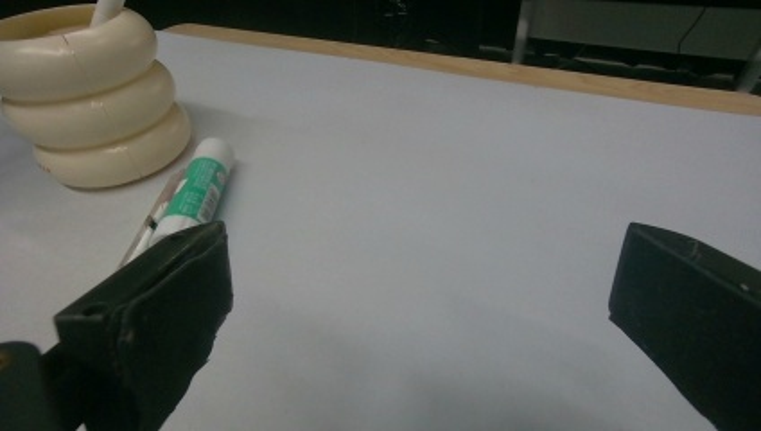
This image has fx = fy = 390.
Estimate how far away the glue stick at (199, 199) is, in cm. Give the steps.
Physical span ≈ 2.4 cm
Opposite edges: (178, 188), (216, 208)
Apparent span = √((216 - 178)² + (208 - 188)²) = 43 px
Depth = focal length · physical span / apparent span = 390 · 2.4 / 43 = 21.8 cm
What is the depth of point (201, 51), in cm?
48.5
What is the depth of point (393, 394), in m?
0.160
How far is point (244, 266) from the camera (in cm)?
21.5
